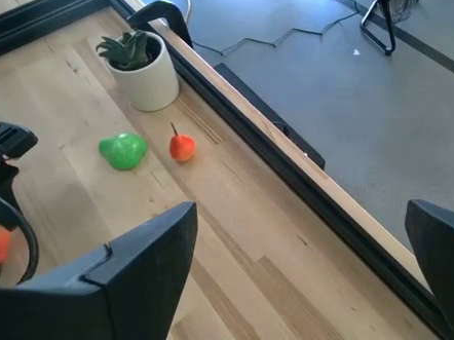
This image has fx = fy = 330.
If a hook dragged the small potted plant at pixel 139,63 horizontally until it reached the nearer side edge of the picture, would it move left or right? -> Left
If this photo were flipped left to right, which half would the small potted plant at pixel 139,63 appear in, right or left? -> Right
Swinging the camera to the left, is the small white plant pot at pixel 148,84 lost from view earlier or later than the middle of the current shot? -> Later
